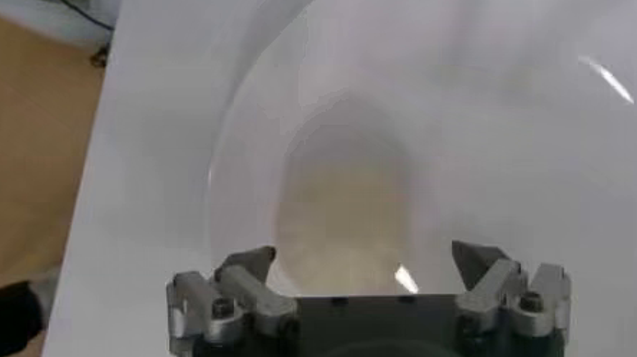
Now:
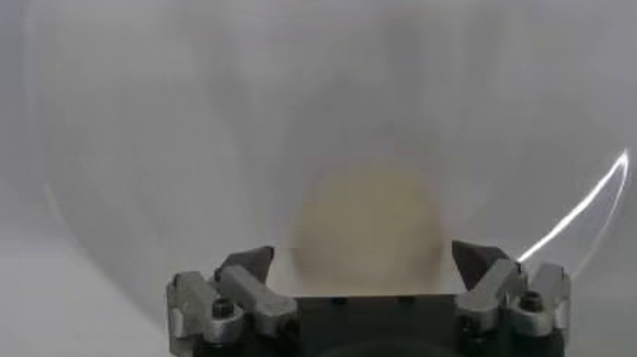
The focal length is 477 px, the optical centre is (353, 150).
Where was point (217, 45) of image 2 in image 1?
[370, 160]
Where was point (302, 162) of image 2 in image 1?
[412, 282]
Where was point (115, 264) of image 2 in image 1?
hidden
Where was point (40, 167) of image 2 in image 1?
[193, 219]
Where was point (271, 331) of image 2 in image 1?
on the gripper
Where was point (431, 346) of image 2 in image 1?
on the gripper
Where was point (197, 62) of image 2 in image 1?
[349, 170]
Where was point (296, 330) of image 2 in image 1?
on the gripper
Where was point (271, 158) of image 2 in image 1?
[388, 270]
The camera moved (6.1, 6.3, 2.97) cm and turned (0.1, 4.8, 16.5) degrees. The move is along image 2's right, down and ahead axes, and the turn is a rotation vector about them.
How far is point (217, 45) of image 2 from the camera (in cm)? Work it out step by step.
Same point in image 1: (370, 160)
Lens distortion: small
With the camera's turn undone = (370, 160) rotated by (-0.1, -4.8, -16.5) degrees = (333, 161)
Disparity in x = 333 − 217 = 116 px
Pixels from centre = 333 − 353 = -20 px
Depth = (focal length × move right − pixels from centre × move ahead) ÷ disparity = (477 × 6.1 − (-20) × 2.97) ÷ 116 = (2909.7 − (-59.4)) ÷ 116 = 2969.1 ÷ 116 = 25.6 cm
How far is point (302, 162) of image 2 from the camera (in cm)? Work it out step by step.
Same point in image 1: (412, 282)
Lens distortion: small
With the camera's turn undone = (412, 282) rotated by (-0.1, -4.8, -16.5) degrees = (407, 265)
Disparity in x = 407 − 302 = 105 px
Pixels from centre = 407 − 353 = 54 px
Depth = (focal length × move right − pixels from centre × move ahead) ÷ disparity = (477 × 6.1 − 54 × 2.97) ÷ 105 = (2909.7 − 160.38) ÷ 105 = 2749.32 ÷ 105 = 26.2 cm
